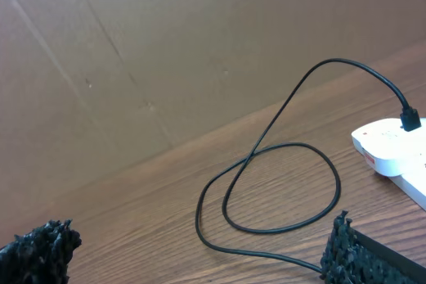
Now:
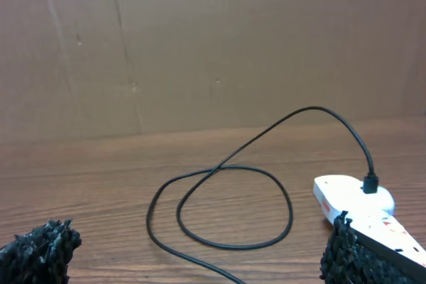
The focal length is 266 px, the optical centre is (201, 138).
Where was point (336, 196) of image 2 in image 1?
[377, 144]
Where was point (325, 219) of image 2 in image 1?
[375, 172]
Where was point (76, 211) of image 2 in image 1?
[133, 237]
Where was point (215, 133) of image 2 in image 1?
[241, 122]
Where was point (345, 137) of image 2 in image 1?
[376, 78]
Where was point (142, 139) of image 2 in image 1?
[175, 151]
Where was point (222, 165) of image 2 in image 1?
[255, 151]
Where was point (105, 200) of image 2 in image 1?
[155, 219]
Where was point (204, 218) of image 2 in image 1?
[251, 209]
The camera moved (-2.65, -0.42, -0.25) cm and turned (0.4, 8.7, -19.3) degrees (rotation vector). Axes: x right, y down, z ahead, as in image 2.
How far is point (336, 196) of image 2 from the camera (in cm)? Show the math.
Match in image 1: (377, 144)
Lens distortion: small
Corrected for the turn = (377, 144) rotated by (-0.4, -8.7, 19.3) degrees = (314, 192)
Disparity in x = 314 - 336 = -22 px
Pixels from centre = 314 - 201 = 113 px
Depth = (focal length * move right - pixels from centre * move ahead) / disparity = (266 * (-2.65) - 113 * (-0.25)) / (-22) = (-704.9 - (-28.25)) / (-22) = -676.65 / (-22) = 30.8 cm
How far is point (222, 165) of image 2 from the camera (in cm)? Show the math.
Match in image 1: (255, 151)
Lens distortion: small
Corrected for the turn = (255, 151) rotated by (-0.4, -8.7, 19.3) degrees = (207, 163)
Disparity in x = 207 - 222 = -15 px
Pixels from centre = 207 - 201 = 6 px
Depth = (focal length * move right - pixels from centre * move ahead) / disparity = (266 * (-2.65) - 6 * (-0.25)) / (-15) = (-704.9 - (-1.5)) / (-15) = -703.4 / (-15) = 46.9 cm
